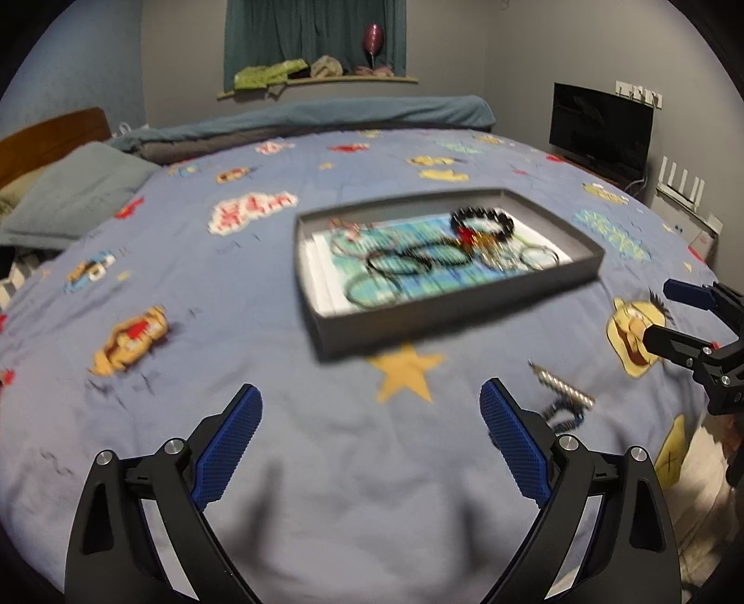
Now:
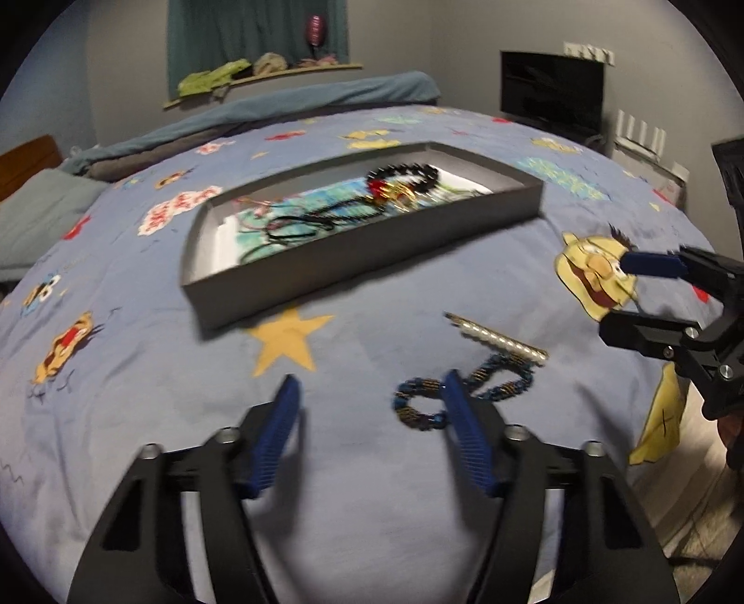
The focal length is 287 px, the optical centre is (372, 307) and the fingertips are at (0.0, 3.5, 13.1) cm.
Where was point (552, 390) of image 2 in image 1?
[595, 429]
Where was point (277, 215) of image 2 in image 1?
[371, 244]
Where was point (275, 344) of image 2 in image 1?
[397, 376]
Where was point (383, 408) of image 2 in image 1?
[483, 434]
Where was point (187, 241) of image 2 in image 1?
[292, 261]
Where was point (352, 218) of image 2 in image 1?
[446, 262]
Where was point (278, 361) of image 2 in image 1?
[401, 391]
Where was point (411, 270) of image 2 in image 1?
[502, 322]
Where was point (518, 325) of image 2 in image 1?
[577, 376]
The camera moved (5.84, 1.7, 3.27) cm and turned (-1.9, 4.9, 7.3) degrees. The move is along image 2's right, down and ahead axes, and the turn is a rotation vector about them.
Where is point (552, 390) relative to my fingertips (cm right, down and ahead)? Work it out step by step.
Match in image 1: (595, 429)
Lens distortion: too large to triangulate
Depth by eye ≈ 12.8 cm
Right of the camera ≈ 9.7 cm
Down from the camera ≈ 4.5 cm
Offset = (right, down, depth) − fingertips = (9.7, 4.5, 12.8) − (0.0, 3.5, 13.1) = (9.7, 1.0, -0.3) cm
Between the fingers? no
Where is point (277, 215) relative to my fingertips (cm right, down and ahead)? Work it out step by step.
Match in image 1: (371, 244)
Lens distortion: too large to triangulate
Depth by eye ≈ 27.2 cm
Right of the camera ≈ -9.7 cm
Down from the camera ≈ -9.4 cm
Offset = (right, down, depth) − fingertips = (-9.7, -9.4, 27.2) − (0.0, 3.5, 13.1) = (-9.7, -12.9, 14.1) cm
Between the fingers? no
